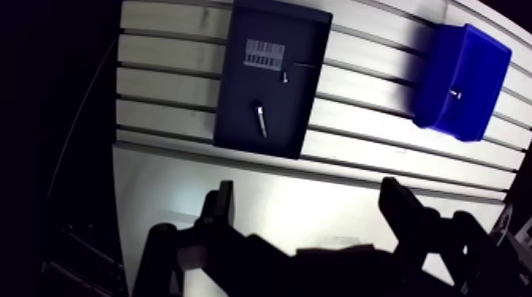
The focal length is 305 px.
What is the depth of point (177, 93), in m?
0.423
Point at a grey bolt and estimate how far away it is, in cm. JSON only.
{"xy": [261, 118], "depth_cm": 42.1}
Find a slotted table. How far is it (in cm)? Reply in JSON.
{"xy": [159, 88], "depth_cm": 41.9}
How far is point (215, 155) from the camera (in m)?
0.464
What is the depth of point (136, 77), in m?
0.412
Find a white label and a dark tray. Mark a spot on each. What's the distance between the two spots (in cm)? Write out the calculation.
White label: at (266, 54), depth ≈ 39.2 cm
Dark tray: at (238, 102), depth ≈ 42.3 cm
Gap across the image ≈ 7.4 cm
Depth gap = 42.3 - 39.2 = 3.1 cm
Total distance = √(gap across the image² + depth gap²) = √(7.4² + 3.1²) = 8.0 cm
